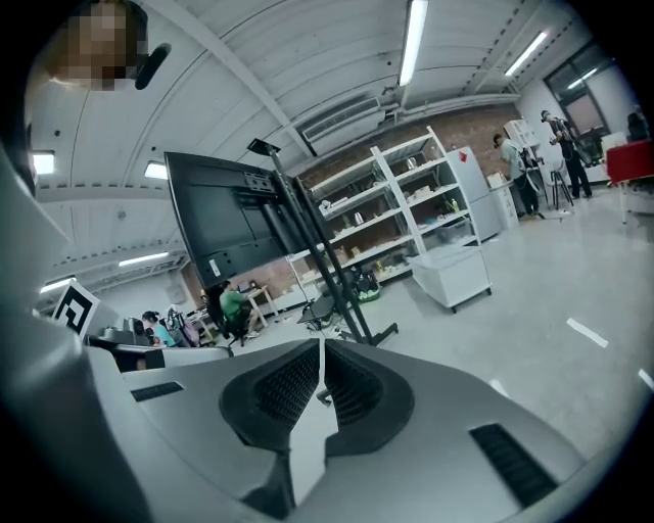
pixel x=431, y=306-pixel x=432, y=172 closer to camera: pixel x=431, y=306
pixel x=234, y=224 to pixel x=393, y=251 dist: 9.0ft
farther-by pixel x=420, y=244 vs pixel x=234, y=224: 4.7ft
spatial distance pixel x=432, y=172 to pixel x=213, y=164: 10.8ft
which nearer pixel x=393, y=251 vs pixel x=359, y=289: pixel x=359, y=289
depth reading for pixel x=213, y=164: 2.1ft
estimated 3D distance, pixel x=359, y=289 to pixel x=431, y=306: 3.3ft
